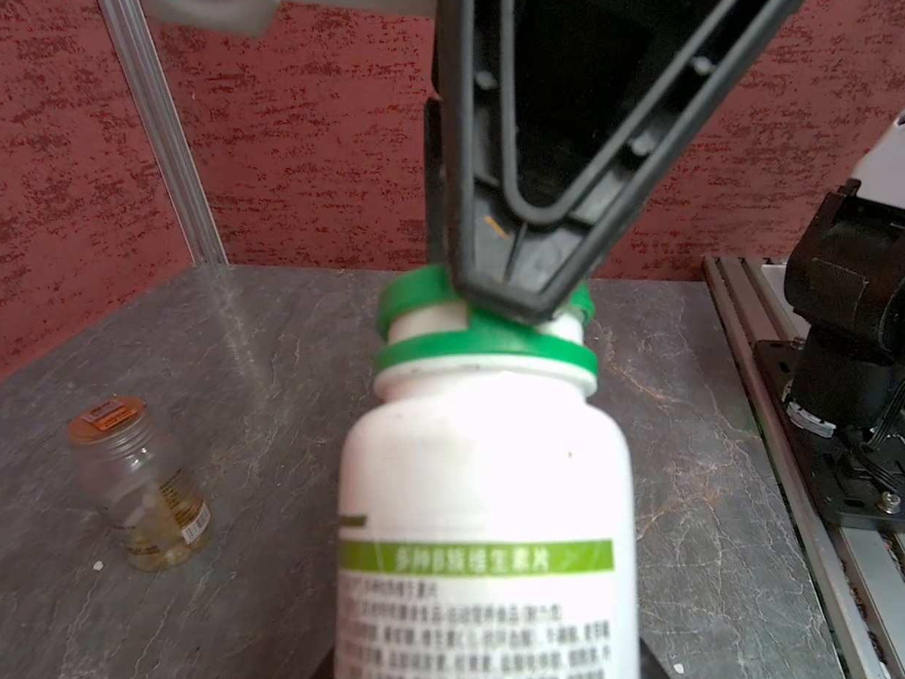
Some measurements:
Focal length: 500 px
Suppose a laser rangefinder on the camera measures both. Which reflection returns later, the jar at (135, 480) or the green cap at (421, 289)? The jar.
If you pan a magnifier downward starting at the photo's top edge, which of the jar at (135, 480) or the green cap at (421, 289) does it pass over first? The green cap.
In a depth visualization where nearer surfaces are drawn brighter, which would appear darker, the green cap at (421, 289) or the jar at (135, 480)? The jar.
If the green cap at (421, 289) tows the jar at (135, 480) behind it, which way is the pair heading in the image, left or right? Right.
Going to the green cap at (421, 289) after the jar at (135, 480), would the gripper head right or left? Right.
